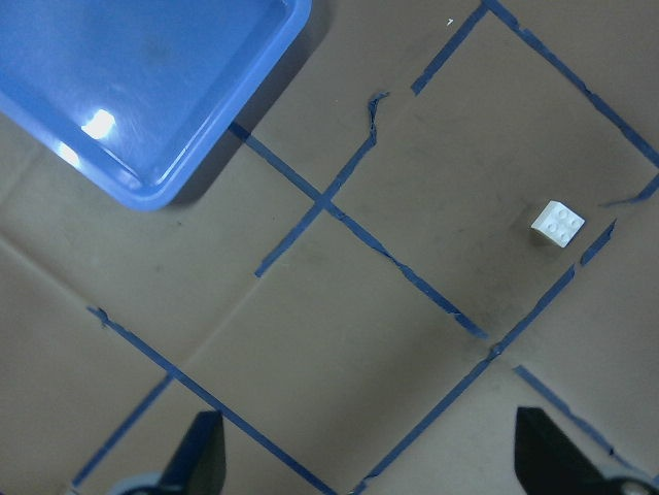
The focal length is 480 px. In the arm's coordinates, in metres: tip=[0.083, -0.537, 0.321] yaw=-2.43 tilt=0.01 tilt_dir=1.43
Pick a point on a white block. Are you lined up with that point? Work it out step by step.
White block: at (559, 224)
Spot straight below the gripper: (346, 268)
Error right in the image ≈ 0.199 m
Error up in the image ≈ 0.041 m
Image right, in the arm's axes = (cos(yaw), sin(yaw)) = (cos(-2.43), sin(-2.43)) = (-0.757, -0.653)
Image up, in the arm's axes = (-sin(yaw), cos(yaw)) = (0.653, -0.757)
Move = error right × image right + error up × image up = 0.199 × (-0.757, -0.653) + 0.041 × (0.653, -0.757) = (-0.124, -0.161) m
Goal = tip + move = (0.083, -0.537) + (-0.124, -0.161) = (-0.041, -0.698) m
Distance to move = √((-0.124)² + (-0.161)²) = 0.203 m
Lined up (within 0.02 m)? 0.203 ≥ 0.02, so no
